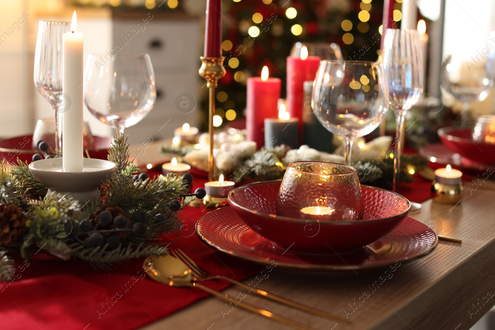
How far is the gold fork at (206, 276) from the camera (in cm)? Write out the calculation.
Endpoints: (172, 249), (346, 323)
Physical size ≈ 19.3 cm
Size in pixels = sqrt((346 - 172)^2 + (323 - 249)^2) = 189 px
Focal length ≈ 490 px
Depth = focal length * physical size / size in pixels = 490 * 19.3 / 189 = 50.0 cm
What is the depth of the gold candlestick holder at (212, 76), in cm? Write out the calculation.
Endpoints: (211, 57), (211, 181)
Physical size ≈ 20.9 cm
Size in pixels = 181 - 57 = 124 px
Depth = focal length * physical size / size in pixels = 490 * 20.9 / 124 = 82.6 cm
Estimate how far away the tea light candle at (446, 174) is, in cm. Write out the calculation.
Endpoints: (434, 173), (462, 173)
Physical size ≈ 5.0 cm
Size in pixels = 462 - 434 = 28 px
Depth = focal length * physical size / size in pixels = 490 * 5.0 / 28 = 87.5 cm
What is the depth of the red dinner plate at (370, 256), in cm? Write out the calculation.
Endpoints: (195, 229), (437, 244)
Physical size ≈ 28.0 cm
Size in pixels = sqrt((437 - 195)^2 + (244 - 229)^2) = 242 px
Depth = focal length * physical size / size in pixels = 490 * 28.0 / 242 = 56.7 cm
